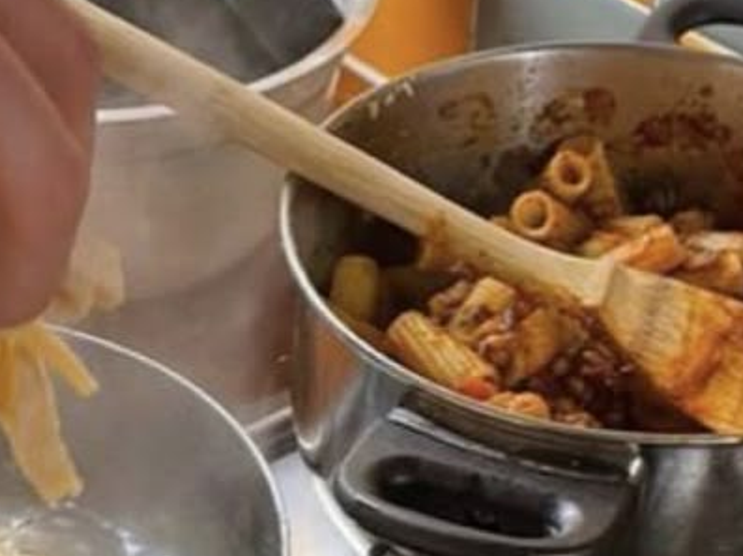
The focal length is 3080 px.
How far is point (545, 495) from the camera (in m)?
0.809
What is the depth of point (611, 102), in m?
0.975
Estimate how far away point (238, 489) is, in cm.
85.9
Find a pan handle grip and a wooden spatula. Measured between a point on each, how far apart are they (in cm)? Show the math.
Pan handle grip: pixel (478, 498), depth ~ 82.0 cm
Wooden spatula: pixel (627, 304), depth ~ 90.0 cm
Difference across the image ~ 7.5 cm
Depth difference = 90.0 - 82.0 = 8.0 cm
Total distance = sqrt(difference across the image**2 + depth difference**2) = sqrt(7.5**2 + 8.0**2) = 11.0 cm
